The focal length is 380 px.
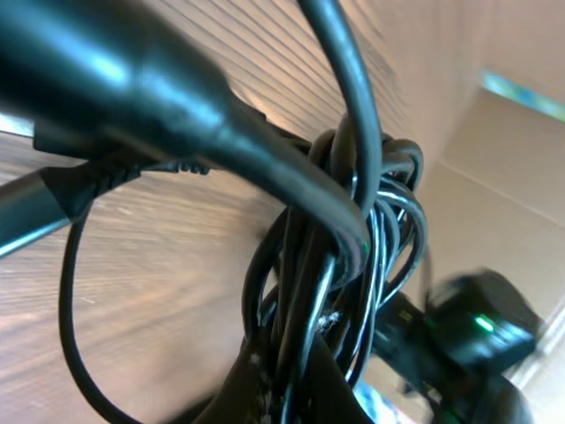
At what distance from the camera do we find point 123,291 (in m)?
0.260

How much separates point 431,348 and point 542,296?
0.716m

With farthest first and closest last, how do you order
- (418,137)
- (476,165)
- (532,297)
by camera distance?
(476,165) > (532,297) > (418,137)

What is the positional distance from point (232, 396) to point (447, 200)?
995mm

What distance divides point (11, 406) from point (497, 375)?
0.343 meters

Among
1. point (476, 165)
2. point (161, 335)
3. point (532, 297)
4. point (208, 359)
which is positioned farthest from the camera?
point (476, 165)

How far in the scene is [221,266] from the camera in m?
0.356

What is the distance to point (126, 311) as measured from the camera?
0.275 meters

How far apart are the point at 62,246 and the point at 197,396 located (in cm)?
36.5

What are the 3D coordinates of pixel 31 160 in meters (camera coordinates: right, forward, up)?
(-0.106, 0.164, 0.022)

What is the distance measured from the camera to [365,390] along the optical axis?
1031 millimetres

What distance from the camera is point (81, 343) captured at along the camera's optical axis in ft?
0.837

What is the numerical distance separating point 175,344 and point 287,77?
263 millimetres

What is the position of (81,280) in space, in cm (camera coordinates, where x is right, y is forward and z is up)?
(-11.7, 22.5, -4.0)

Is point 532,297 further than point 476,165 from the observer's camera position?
No

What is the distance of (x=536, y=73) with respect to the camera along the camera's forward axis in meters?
0.780

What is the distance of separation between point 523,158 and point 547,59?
25.4cm

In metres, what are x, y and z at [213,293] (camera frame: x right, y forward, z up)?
(-0.067, 0.373, -0.079)

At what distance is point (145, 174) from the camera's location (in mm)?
219

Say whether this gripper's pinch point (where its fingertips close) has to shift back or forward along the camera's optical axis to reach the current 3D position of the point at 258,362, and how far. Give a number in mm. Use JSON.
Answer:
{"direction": "back", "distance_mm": 19}

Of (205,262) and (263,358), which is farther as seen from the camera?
(205,262)

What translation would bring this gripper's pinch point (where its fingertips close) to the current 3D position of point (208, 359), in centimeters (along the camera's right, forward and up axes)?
(-8.9, 36.1, -14.2)

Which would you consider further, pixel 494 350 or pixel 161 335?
pixel 161 335

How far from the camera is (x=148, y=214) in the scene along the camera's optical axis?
0.240 meters

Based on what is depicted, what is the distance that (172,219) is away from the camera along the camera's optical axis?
261mm

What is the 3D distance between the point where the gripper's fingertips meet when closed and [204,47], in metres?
0.167

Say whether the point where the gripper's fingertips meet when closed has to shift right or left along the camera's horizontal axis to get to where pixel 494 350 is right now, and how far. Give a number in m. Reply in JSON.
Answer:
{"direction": "right", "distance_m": 0.161}
